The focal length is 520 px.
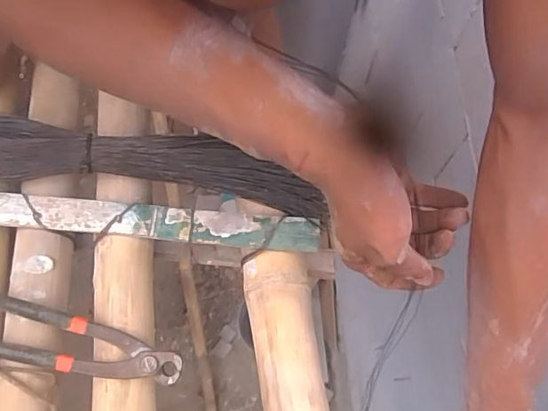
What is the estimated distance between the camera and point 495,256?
13.74 inches

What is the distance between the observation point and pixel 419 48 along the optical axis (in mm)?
1086

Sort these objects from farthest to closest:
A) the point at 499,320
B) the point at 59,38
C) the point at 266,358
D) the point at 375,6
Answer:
the point at 375,6, the point at 266,358, the point at 499,320, the point at 59,38

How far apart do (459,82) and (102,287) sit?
694mm

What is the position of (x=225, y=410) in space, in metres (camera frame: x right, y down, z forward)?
(-0.243, 1.007, 2.494)

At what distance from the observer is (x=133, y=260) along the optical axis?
18.16 inches

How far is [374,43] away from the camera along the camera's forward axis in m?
1.450

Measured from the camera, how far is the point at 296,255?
48.3 cm

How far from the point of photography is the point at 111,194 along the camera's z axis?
18.91 inches

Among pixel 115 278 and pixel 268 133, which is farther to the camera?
pixel 115 278

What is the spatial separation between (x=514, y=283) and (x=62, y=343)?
0.365m

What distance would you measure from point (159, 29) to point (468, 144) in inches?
26.59

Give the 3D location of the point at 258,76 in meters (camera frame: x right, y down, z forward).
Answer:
(-0.011, -0.083, 0.337)

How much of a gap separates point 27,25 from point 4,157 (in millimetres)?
192

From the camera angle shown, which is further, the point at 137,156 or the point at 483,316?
the point at 137,156

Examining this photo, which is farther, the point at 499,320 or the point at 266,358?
the point at 266,358

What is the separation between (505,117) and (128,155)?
0.308 metres

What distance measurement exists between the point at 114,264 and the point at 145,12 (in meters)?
0.231

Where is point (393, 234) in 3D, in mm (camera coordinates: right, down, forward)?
(76, 19, 336)

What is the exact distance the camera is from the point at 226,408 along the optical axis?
2.500 m

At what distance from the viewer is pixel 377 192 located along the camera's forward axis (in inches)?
13.08

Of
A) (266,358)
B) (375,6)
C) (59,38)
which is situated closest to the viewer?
(59,38)

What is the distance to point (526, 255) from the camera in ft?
1.089
